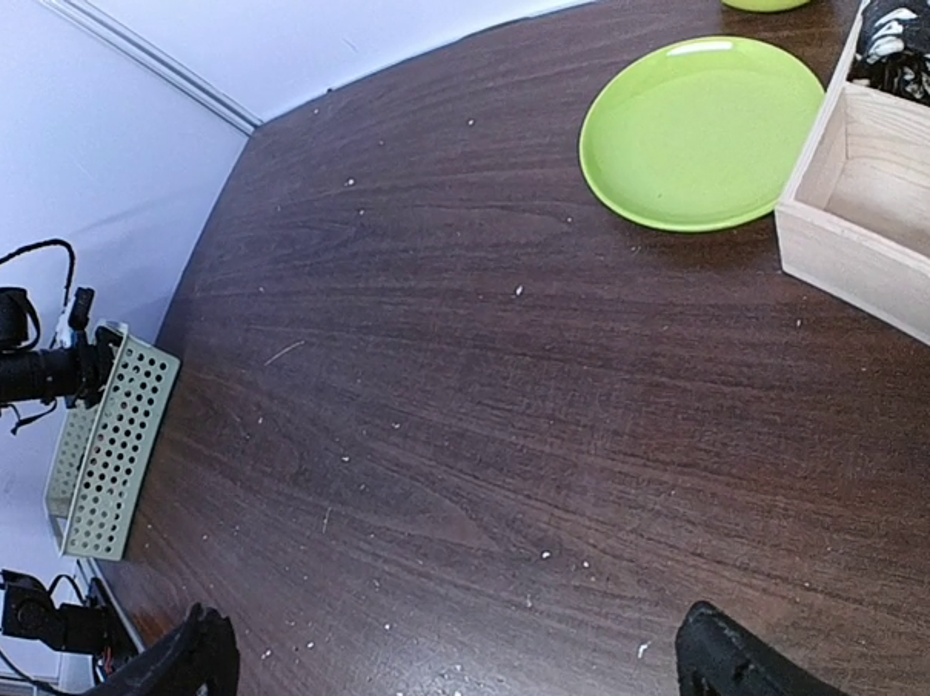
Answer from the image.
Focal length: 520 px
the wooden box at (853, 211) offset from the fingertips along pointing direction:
5.6 inches
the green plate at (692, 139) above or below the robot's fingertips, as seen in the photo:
above
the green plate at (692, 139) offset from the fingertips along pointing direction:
8.9 inches
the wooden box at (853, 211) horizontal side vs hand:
right
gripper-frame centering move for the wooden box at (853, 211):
right 7.7 inches, up 3.1 inches
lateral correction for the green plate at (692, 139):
right
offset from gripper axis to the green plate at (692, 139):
right 5.5 inches, up 4.1 inches
